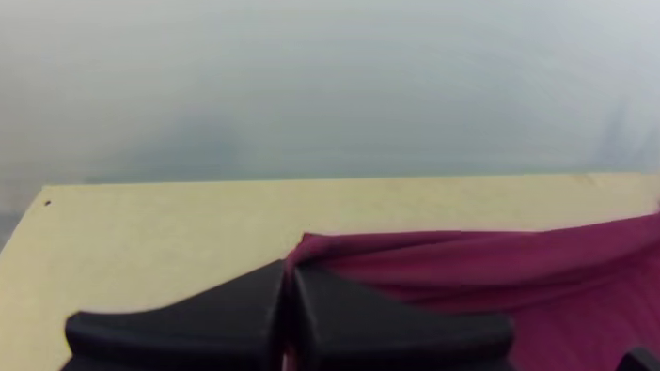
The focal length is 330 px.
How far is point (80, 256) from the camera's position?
17.9cm

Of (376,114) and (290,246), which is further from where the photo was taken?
(376,114)

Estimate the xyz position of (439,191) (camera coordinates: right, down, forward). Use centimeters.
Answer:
(9.5, 0.5, 27.0)

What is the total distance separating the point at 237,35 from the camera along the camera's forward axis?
0.303m

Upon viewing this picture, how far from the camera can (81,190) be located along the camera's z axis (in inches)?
9.24

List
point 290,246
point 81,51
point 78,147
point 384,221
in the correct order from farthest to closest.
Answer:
1. point 78,147
2. point 81,51
3. point 384,221
4. point 290,246

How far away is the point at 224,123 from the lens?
1.186ft

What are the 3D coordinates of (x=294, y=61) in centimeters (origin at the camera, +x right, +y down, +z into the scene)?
(-3.5, -13.3, 32.9)

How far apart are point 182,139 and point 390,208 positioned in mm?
265

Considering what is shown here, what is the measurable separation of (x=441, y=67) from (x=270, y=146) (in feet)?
0.754

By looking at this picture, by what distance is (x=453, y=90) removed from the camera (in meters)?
0.373

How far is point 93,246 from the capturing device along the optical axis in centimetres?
18.9

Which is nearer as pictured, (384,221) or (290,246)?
(290,246)

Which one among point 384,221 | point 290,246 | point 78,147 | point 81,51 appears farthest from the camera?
point 78,147

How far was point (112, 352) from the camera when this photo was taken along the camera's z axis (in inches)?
1.33

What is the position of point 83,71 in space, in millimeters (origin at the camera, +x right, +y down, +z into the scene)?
(-291, -139, 288)

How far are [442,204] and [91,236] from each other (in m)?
0.279

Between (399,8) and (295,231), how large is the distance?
25.7 cm

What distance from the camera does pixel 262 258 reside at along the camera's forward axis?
0.661 feet

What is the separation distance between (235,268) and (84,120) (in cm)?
31.8

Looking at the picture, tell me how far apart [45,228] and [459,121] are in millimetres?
473

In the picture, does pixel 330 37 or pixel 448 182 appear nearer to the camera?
pixel 448 182

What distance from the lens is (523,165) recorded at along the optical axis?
46.0 centimetres
